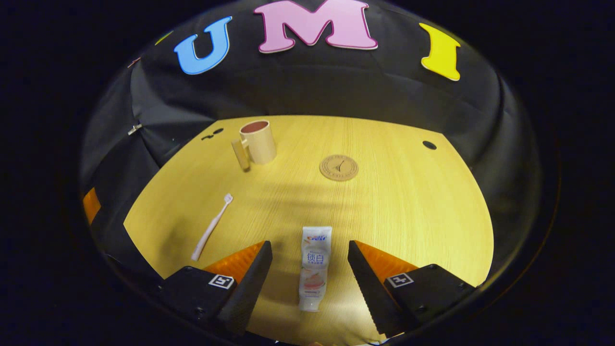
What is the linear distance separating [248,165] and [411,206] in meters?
0.388

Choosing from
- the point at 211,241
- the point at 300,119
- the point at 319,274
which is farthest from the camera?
the point at 300,119

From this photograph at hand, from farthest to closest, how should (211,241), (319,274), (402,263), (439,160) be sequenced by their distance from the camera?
(439,160)
(211,241)
(319,274)
(402,263)

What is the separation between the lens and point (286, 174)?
14.28 inches

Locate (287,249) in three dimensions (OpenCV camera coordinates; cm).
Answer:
(-3.4, 13.4, 22.7)

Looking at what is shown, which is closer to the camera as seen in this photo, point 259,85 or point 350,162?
point 350,162

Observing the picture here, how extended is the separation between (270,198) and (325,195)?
0.378 ft

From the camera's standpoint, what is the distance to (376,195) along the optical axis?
29.6cm

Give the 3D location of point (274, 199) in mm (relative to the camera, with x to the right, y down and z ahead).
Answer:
(-69, 52, 309)

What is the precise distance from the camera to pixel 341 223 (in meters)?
0.259

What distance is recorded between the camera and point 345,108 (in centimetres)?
52.1

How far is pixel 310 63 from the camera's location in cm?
36.1

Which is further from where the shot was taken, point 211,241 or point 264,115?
point 264,115

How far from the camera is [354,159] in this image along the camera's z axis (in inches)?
15.24

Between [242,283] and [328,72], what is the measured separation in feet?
1.869

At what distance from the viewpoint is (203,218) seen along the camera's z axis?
272mm

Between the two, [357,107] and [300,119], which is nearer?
[357,107]

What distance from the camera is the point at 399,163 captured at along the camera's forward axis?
0.364 meters

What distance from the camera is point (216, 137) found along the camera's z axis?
0.531 metres

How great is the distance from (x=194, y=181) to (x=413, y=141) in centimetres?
72.7

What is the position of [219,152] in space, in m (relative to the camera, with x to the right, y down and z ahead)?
(-0.300, -0.097, 0.457)

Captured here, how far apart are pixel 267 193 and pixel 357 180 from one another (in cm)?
20.0

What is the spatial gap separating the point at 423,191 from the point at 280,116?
608 millimetres
